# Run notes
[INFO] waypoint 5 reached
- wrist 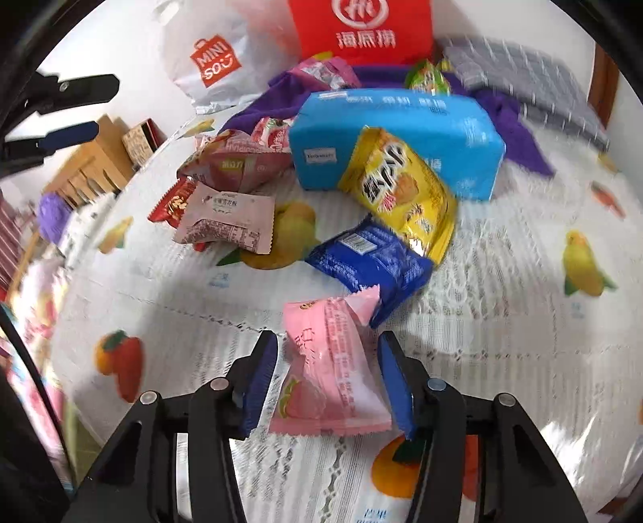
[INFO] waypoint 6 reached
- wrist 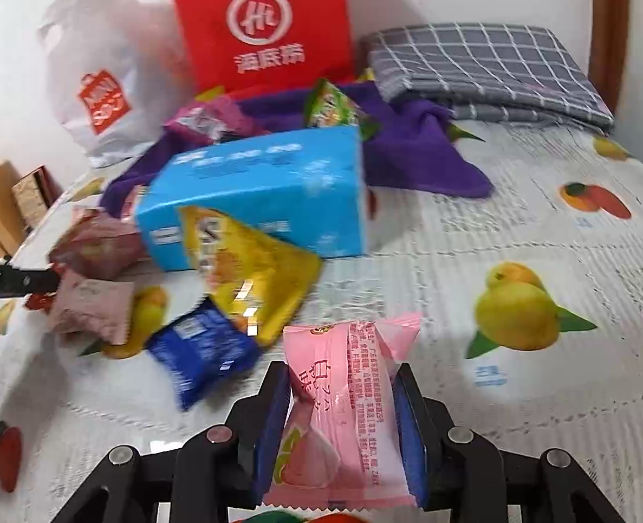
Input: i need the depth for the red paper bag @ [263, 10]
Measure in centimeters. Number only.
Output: 34.3
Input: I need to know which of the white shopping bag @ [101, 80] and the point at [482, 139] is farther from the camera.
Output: white shopping bag @ [101, 80]
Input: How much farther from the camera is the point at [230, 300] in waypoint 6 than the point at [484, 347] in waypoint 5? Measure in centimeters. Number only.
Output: 6.8
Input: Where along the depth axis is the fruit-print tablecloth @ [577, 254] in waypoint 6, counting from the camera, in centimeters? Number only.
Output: 18.3
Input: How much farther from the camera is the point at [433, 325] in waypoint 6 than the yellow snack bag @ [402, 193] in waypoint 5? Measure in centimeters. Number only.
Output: 3.5
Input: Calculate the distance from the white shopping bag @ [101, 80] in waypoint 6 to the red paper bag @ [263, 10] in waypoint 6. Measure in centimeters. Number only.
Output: 26.3
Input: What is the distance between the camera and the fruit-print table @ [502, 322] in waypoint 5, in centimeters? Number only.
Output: 11.3
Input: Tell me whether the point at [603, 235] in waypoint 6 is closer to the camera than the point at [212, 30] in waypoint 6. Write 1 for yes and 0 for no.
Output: 1
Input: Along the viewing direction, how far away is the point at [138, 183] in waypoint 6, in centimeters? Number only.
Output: 29.7
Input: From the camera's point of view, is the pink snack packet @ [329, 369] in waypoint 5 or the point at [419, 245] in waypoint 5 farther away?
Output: point at [419, 245] in waypoint 5
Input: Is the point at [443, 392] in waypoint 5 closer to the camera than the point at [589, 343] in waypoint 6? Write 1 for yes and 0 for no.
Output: 1
